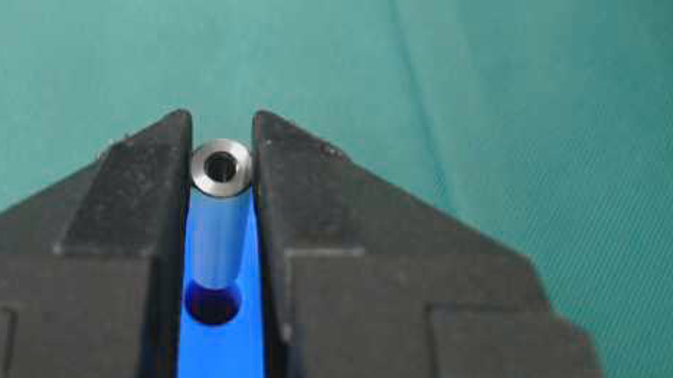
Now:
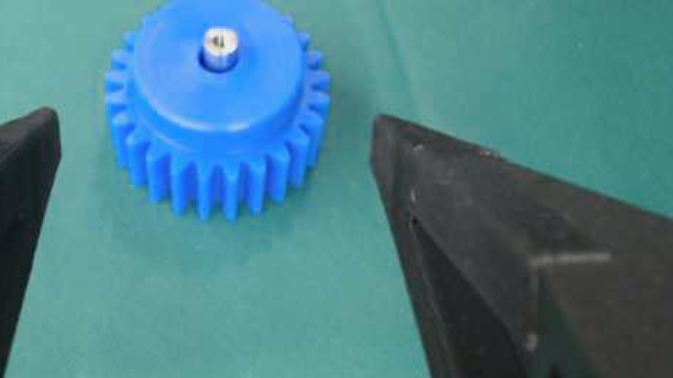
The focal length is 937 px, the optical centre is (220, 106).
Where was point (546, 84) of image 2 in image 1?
[660, 288]
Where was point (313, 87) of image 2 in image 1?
hidden
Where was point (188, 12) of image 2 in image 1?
hidden
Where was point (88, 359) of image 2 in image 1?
out of view
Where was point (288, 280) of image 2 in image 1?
out of view
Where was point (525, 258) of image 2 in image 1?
on the gripper
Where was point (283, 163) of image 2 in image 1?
out of view
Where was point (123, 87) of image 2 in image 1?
hidden
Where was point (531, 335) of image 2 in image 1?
on the gripper
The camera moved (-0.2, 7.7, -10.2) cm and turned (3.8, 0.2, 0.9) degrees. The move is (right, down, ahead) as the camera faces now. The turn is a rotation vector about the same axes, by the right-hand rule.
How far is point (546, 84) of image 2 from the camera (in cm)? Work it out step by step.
Same point in image 1: (660, 288)
Lens distortion: small
Without the rotation = (660, 288) rotated by (-3.8, -0.2, -0.9) degrees = (666, 346)
Parallax in y = 346 - 84 = 262 px
Pixels from centre = 346 - 106 = 240 px
Depth = (focal length * move down - pixels from centre * move ahead) / parallax = (937 * 7.7 - 240 * (-10.2)) / 262 = (7214.9 - (-2448)) / 262 = 9662.9 / 262 = 36.9 cm
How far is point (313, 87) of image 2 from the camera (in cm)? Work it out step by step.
Same point in image 1: hidden, so can't triangulate
Estimated depth ~ 33.1 cm
